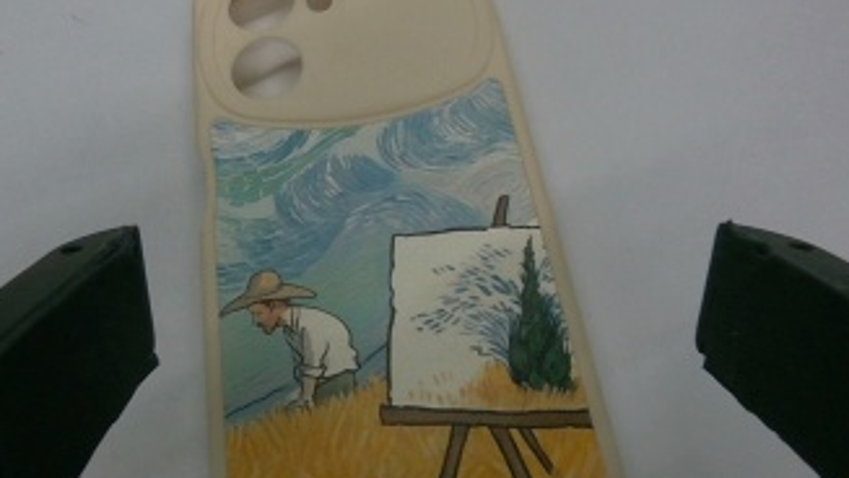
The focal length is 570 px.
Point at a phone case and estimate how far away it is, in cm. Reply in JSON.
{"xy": [403, 396], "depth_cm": 11.6}
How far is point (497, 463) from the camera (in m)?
0.110
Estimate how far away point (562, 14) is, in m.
0.164
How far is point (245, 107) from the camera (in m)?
0.145
